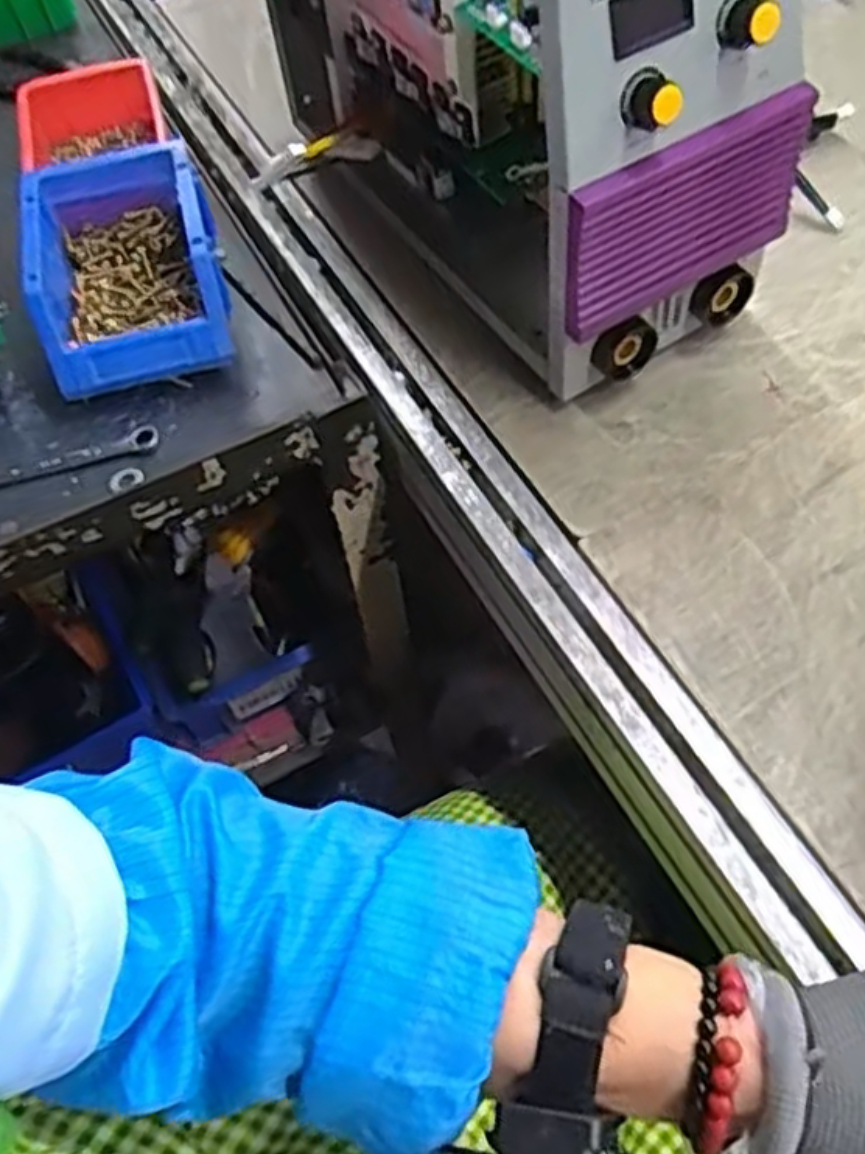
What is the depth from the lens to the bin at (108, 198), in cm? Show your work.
Edge pixels: (90, 155), (139, 387)
True size parallel to the image plane ~ 14.9 cm
Size in pixels = sqrt((139 - 90)**2 + (387 - 155)**2) = 237 px
Focal length ~ 980 px
Depth = focal length * true size / size in pixels = 980 * 14.9 / 237 = 61.6 cm
